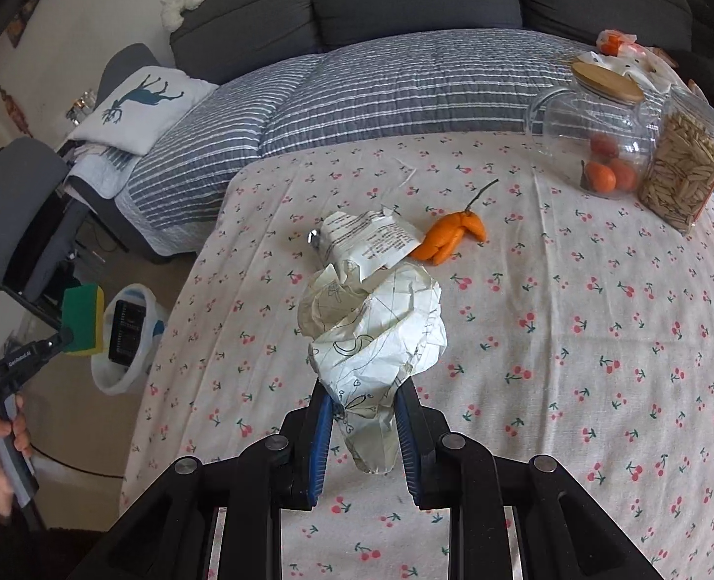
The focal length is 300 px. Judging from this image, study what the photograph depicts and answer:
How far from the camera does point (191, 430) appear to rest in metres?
0.237

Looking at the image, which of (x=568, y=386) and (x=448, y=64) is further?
(x=448, y=64)

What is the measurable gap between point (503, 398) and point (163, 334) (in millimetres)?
377

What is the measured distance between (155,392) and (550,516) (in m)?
0.376

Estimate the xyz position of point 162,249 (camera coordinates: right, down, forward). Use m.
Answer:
(-0.596, -0.134, 0.791)

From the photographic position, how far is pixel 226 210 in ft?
1.347

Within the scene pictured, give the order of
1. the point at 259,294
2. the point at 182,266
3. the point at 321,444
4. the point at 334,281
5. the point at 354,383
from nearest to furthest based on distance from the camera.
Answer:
the point at 321,444 < the point at 354,383 < the point at 334,281 < the point at 259,294 < the point at 182,266

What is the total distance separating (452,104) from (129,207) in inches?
31.89

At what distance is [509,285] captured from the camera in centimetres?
22.7

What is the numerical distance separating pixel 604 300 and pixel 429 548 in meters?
0.230

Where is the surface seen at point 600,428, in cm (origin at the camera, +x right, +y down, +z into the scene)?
(16.9, 9.3, 14.4)

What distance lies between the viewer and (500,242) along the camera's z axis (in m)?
0.251

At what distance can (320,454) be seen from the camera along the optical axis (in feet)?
0.250

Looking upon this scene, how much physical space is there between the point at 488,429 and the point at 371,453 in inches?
4.18

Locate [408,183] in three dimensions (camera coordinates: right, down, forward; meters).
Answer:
(0.057, -0.119, 0.323)

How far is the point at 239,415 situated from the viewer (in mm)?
234

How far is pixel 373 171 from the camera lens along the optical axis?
0.350 meters

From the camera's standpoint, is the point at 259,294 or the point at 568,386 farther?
the point at 259,294

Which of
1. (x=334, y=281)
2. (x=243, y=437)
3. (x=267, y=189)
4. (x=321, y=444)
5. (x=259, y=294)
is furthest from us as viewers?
(x=267, y=189)

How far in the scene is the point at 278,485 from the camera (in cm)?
6.2

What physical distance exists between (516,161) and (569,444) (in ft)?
0.956

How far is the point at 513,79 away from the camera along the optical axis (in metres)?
0.307

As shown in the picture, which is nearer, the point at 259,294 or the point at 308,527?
the point at 308,527
